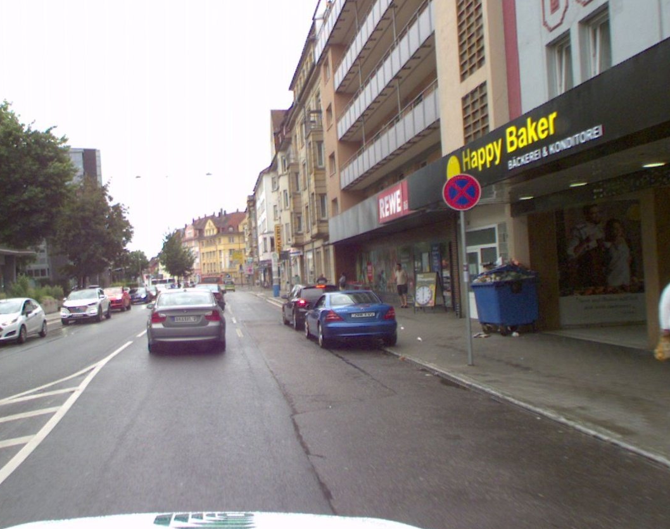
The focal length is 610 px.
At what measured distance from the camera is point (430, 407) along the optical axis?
25.3ft

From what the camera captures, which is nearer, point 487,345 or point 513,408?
point 513,408

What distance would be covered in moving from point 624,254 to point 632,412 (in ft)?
30.0

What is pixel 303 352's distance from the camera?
13190 millimetres

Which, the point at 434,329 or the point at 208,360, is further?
the point at 434,329

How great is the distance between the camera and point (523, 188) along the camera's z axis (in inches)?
515

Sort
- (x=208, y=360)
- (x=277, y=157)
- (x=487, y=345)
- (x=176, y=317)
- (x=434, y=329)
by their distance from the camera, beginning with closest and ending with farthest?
1. (x=208, y=360)
2. (x=176, y=317)
3. (x=487, y=345)
4. (x=434, y=329)
5. (x=277, y=157)

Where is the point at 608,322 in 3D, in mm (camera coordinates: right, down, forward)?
(5845, 1305, 15509)

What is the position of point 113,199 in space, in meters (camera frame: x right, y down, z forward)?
(-21.75, -6.34, 56.90)

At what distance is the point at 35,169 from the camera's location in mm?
47746

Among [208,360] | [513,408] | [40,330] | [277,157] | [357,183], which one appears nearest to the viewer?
[513,408]

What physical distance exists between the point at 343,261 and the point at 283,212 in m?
22.2

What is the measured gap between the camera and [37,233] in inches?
1995

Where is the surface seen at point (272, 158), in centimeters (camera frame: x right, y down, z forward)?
(-760, -1185, 7022)

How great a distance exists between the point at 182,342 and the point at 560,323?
8484 mm

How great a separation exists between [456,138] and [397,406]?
1166 cm

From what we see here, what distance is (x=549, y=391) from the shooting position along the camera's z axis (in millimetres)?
8522

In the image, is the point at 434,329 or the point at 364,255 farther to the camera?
the point at 364,255

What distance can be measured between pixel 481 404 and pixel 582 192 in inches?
252

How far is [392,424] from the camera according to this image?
22.1 feet

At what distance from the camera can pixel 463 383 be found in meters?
9.83

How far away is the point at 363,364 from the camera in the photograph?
11.6 metres

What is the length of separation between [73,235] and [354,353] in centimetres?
4740
